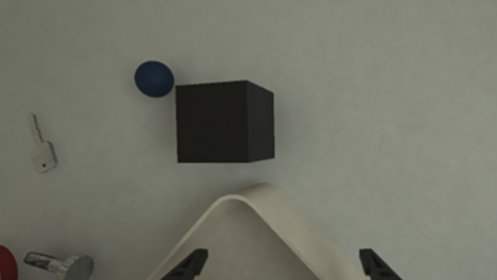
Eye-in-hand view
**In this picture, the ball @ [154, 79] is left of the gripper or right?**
Left.

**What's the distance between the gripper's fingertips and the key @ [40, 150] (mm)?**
269 millimetres.

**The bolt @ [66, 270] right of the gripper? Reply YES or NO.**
NO.

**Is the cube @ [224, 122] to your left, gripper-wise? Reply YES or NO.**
YES.

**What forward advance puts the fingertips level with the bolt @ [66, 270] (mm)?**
62 millimetres.

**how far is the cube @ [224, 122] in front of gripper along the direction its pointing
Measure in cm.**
3.1 centimetres.

